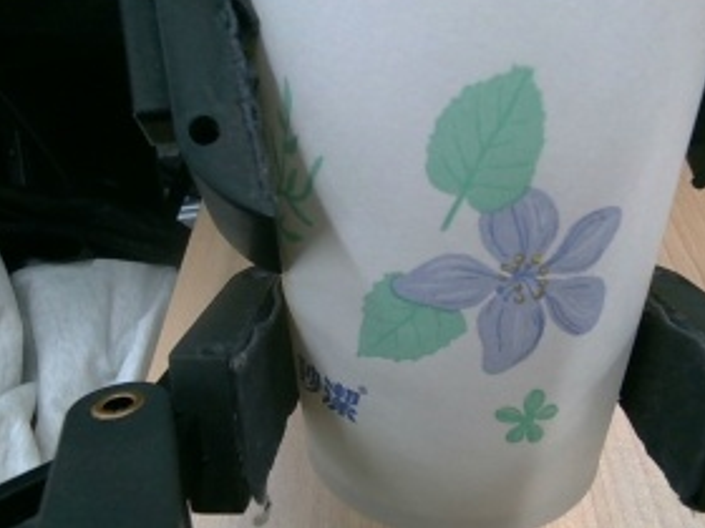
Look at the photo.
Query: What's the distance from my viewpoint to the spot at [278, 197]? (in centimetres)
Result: 7
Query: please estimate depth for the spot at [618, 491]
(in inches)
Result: 7
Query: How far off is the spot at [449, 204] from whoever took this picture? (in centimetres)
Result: 6
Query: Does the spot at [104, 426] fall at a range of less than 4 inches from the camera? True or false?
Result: true
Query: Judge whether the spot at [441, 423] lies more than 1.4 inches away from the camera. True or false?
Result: true
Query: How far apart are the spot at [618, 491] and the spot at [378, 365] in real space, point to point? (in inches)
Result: 6
